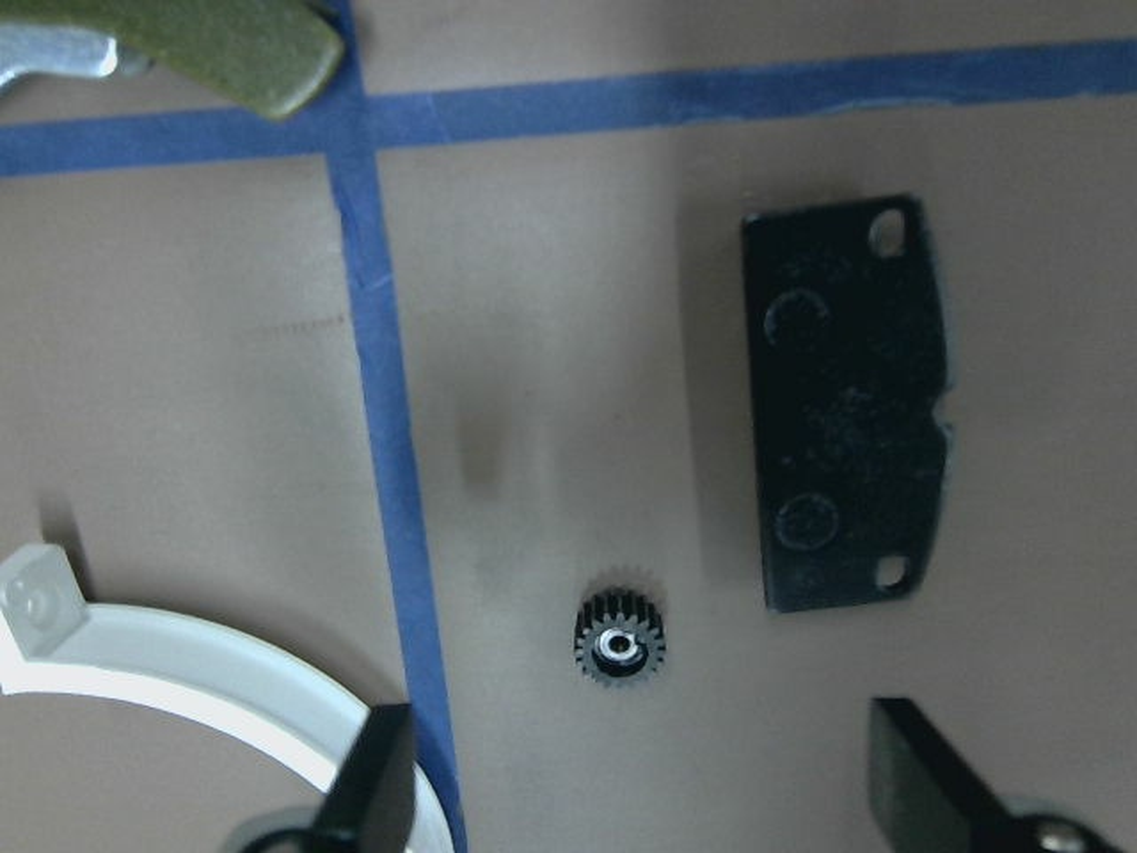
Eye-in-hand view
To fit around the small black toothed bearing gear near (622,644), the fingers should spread 0.021 metres.
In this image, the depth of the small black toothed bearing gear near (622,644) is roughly 0.198 metres.
